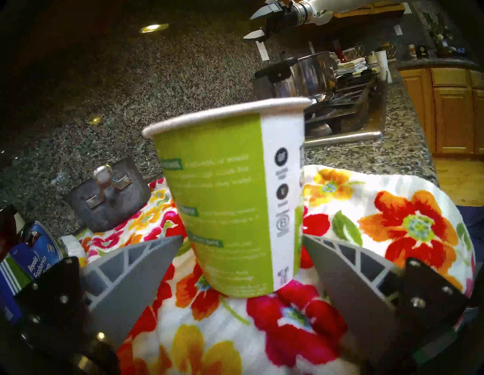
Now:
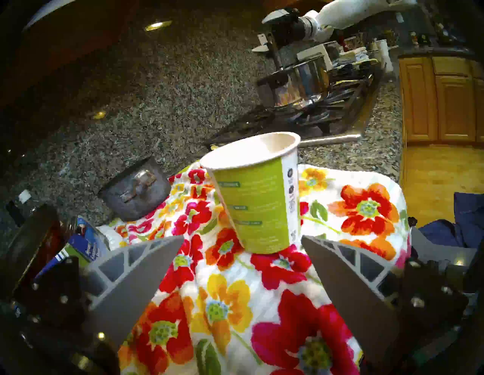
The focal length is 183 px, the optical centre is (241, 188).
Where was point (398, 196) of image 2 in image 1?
[448, 205]
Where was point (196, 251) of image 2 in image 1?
[163, 283]
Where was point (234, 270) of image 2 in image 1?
[217, 321]
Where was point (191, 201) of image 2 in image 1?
[170, 210]
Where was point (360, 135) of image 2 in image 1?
[379, 132]
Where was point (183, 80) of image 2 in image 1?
[175, 79]
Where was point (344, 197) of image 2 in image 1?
[382, 207]
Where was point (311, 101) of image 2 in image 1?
[315, 101]
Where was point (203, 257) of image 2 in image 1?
[171, 293]
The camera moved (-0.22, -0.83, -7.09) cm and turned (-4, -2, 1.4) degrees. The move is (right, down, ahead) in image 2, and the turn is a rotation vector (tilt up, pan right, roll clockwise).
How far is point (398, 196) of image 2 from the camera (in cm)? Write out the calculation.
In image 1: (448, 205)
Lens distortion: too large to triangulate
Depth by eye ≈ 17.4 cm
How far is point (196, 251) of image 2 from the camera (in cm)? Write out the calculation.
In image 1: (163, 283)
Lens distortion: too large to triangulate
Depth by eye ≈ 22.2 cm
